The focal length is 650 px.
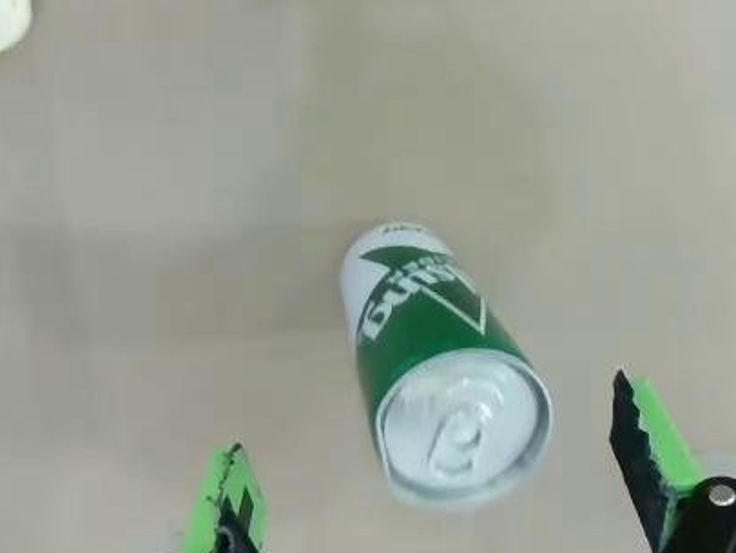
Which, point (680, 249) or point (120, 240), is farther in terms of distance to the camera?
point (680, 249)

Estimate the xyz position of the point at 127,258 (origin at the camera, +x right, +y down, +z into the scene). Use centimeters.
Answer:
(-11.0, -0.8, 28.5)

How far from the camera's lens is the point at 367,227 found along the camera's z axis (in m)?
0.292

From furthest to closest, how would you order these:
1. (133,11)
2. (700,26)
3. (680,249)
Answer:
1. (680,249)
2. (700,26)
3. (133,11)

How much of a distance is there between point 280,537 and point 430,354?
22.3 cm

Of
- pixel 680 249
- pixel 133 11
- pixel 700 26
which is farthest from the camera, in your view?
pixel 680 249

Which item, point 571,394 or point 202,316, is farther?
point 571,394

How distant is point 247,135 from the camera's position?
27.3 cm

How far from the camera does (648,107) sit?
287mm

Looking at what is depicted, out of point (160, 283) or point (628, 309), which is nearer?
point (160, 283)

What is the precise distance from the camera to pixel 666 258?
1.028ft

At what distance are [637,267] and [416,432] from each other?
0.625 feet

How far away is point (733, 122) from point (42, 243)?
1.126 ft

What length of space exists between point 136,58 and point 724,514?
26.4 centimetres

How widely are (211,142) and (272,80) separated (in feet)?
0.122

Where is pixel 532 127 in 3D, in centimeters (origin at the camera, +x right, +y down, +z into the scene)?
(7.4, -6.7, 28.5)

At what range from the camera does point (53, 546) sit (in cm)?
33.3

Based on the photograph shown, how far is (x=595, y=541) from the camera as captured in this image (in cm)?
37.4

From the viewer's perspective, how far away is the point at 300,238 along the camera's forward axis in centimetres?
29.1

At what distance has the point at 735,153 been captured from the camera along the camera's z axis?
0.298m

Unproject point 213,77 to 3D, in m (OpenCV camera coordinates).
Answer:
(-0.066, -0.084, 0.264)

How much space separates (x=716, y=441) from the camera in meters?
0.359

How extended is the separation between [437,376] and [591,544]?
276 millimetres
